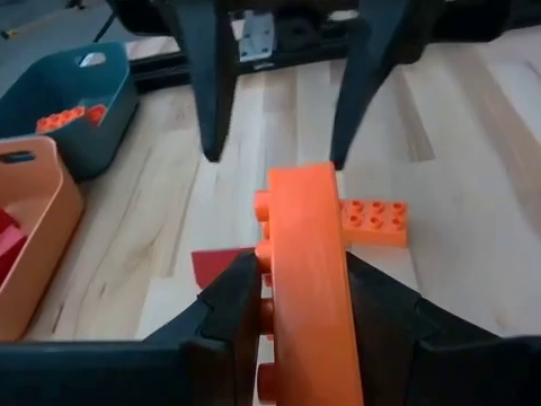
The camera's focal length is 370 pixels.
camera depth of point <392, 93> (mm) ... 422
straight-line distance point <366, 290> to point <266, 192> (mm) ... 40
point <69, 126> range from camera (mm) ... 380
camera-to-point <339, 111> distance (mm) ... 125
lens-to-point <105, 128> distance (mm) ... 425
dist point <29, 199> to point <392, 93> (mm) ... 439
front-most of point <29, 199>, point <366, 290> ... point <366, 290>
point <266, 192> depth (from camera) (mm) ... 104
